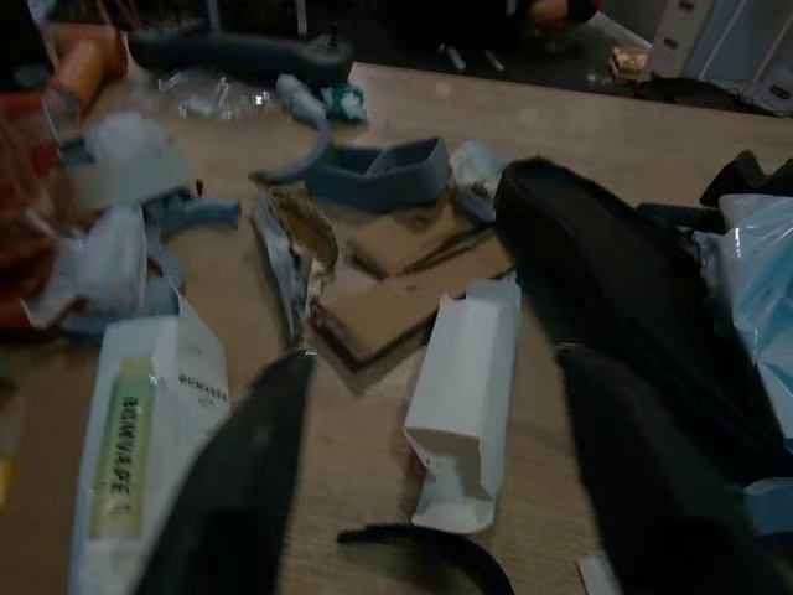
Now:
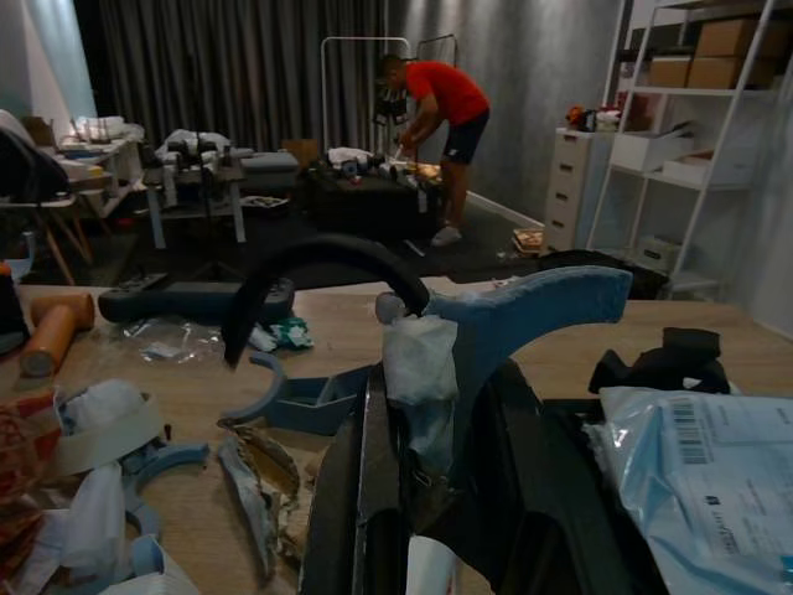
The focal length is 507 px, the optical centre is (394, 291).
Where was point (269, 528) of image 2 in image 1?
[297, 289]
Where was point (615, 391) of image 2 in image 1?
[745, 198]
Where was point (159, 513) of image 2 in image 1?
[184, 265]
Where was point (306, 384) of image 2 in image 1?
[356, 156]
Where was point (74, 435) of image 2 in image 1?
[91, 169]
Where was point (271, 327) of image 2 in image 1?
[322, 91]
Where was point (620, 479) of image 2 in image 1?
[737, 293]
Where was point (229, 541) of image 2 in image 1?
[256, 302]
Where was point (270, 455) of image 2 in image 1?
[307, 221]
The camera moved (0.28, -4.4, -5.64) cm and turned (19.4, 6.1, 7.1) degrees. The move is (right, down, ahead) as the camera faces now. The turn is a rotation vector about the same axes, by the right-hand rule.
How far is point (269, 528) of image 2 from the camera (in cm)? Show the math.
Match in image 1: (297, 289)
Lens distortion: small
Without the rotation = (297, 289) rotated by (-19.4, -6.1, -7.1) degrees = (243, 487)
Shift in y = 487 - 528 = -41 px
Pixels from centre = 487 - 291 = 196 px
Depth = (focal length * move down - pixels from centre * move ahead) / shift = (507 * (-4.4) - 196 * (-5.64)) / (-41) = (-2230.8 - (-1105.44)) / (-41) = -1125.36 / (-41) = 27.4 cm
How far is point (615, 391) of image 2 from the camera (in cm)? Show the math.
Match in image 1: (745, 198)
Lens distortion: small
Without the rotation = (745, 198) rotated by (-19.4, -6.1, -7.1) degrees = (663, 335)
Shift in y = 335 - 391 = -56 px
Pixels from centre = 335 - 291 = 44 px
Depth = (focal length * move down - pixels from centre * move ahead) / shift = (507 * (-4.4) - 44 * (-5.64)) / (-56) = (-2230.8 - (-248.16)) / (-56) = -1982.64 / (-56) = 35.4 cm
